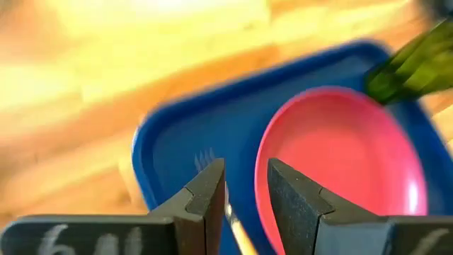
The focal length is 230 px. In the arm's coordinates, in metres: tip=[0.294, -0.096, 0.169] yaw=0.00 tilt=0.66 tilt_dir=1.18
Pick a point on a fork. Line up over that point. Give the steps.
Fork: at (203, 160)
Going straight down, the gripper lands at: (194, 181)
Error right in the image ≈ 0.010 m
Error up in the image ≈ 0.026 m
Image right, in the arm's axes = (cos(yaw), sin(yaw)) = (cos(0.00), sin(0.00)) = (1.000, 0.000)
Image up, in the arm's axes = (-sin(yaw), cos(yaw)) = (0.000, 1.000)
Move = error right * image right + error up * image up = 0.010 * (1.000, 0.000) + 0.026 * (0.000, 1.000) = (0.010, 0.026) m
Goal = tip + move = (0.294, -0.096) + (0.010, 0.026) = (0.304, -0.070) m
Length of the move = sqrt(0.010^2 + 0.026^2) = 0.028 m
Lined up already (within 0.02 m)? 0.028 >= 0.02, so no
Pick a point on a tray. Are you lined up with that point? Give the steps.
Tray: at (217, 120)
Going straight down, the gripper lands at: (194, 181)
Error right in the image ≈ 0.028 m
Error up in the image ≈ 0.079 m
Image right, in the arm's axes = (cos(yaw), sin(yaw)) = (cos(0.00), sin(0.00)) = (1.000, 0.000)
Image up, in the arm's axes = (-sin(yaw), cos(yaw)) = (0.000, 1.000)
Move = error right * image right + error up * image up = 0.028 * (1.000, 0.000) + 0.079 * (0.000, 1.000) = (0.028, 0.079) m
Goal = tip + move = (0.294, -0.096) + (0.028, 0.079) = (0.322, -0.017) m
Length of the move = sqrt(0.028^2 + 0.079^2) = 0.084 m
Lined up (within 0.02 m)? 0.084 >= 0.02, so no
